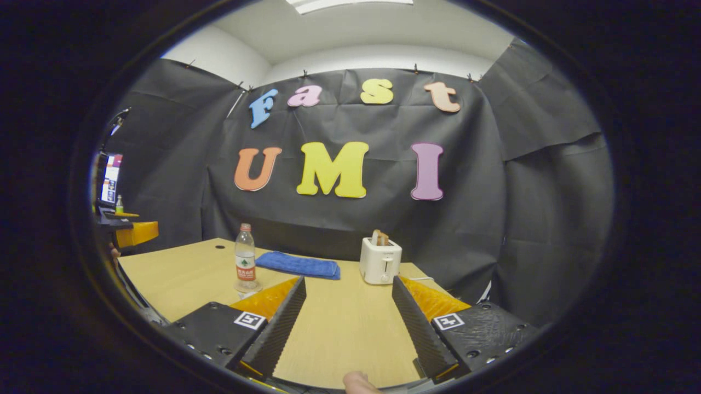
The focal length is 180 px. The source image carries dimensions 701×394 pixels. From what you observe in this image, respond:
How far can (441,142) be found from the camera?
0.74m

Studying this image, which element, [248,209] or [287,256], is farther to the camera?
[248,209]

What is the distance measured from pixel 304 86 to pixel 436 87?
90.2 cm

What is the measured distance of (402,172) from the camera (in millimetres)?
791

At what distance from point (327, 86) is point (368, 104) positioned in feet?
1.16

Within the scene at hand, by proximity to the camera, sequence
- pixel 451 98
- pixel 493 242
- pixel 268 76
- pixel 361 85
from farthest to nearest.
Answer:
pixel 268 76 > pixel 361 85 > pixel 451 98 > pixel 493 242

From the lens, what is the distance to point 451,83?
763 mm

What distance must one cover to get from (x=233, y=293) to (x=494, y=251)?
3.524 feet

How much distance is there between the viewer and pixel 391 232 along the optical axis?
803 mm

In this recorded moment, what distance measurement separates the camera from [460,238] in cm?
69.3

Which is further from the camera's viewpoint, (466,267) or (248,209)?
(248,209)

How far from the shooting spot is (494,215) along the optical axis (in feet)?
2.10

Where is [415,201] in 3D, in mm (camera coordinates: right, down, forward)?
(289, 6, 771)

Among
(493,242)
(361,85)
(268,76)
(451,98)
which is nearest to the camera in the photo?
(493,242)

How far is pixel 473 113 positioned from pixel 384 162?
64.0 centimetres

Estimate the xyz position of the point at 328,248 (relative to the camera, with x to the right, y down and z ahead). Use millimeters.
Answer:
(-118, 272, 843)

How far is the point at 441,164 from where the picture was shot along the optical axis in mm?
735

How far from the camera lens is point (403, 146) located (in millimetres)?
807

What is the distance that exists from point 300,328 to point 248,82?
2022mm

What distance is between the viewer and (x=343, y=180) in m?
0.86

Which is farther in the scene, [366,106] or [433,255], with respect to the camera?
[366,106]

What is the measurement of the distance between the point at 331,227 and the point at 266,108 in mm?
1062

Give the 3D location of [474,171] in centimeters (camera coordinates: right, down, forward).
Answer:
(58.8, -16.1, 69.1)
